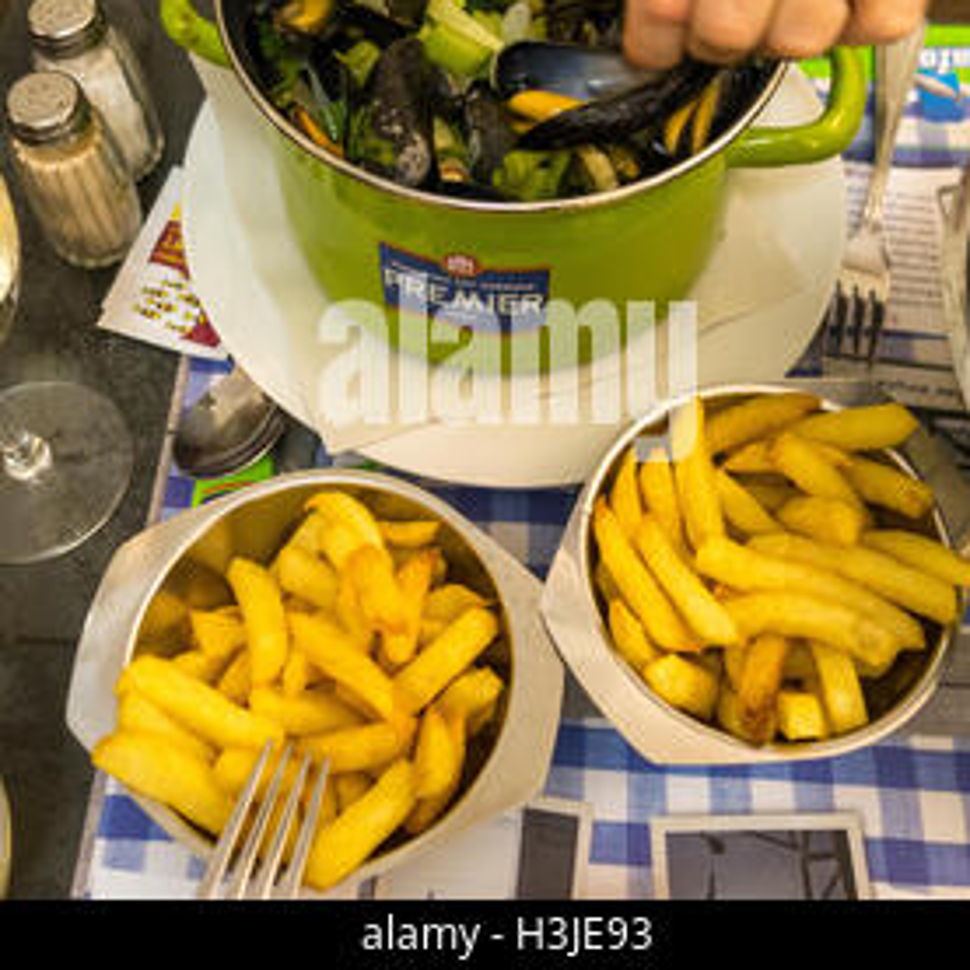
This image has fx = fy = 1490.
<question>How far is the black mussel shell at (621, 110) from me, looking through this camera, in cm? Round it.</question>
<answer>44cm</answer>
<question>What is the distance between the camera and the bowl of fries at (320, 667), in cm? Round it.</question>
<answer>41cm</answer>
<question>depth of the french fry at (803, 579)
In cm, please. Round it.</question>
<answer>41cm</answer>
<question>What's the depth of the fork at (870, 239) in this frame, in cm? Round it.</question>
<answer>53cm</answer>
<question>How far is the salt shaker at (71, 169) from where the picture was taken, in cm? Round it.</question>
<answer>51cm</answer>
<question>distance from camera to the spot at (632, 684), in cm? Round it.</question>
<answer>41cm</answer>
